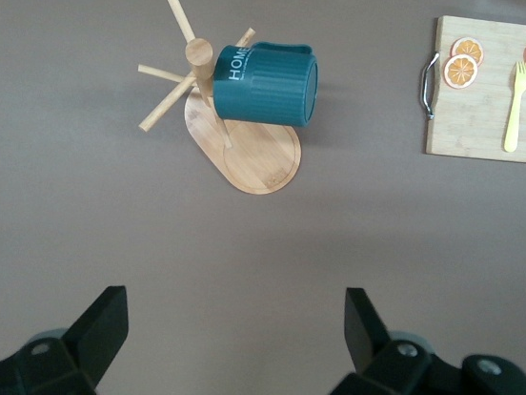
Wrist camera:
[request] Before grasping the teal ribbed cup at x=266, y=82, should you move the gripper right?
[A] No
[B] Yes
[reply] B
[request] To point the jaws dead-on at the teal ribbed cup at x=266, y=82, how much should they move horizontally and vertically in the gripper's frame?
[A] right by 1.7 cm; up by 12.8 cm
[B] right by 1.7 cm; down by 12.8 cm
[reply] A
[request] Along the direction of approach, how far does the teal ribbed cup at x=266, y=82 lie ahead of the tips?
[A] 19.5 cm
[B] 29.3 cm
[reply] A
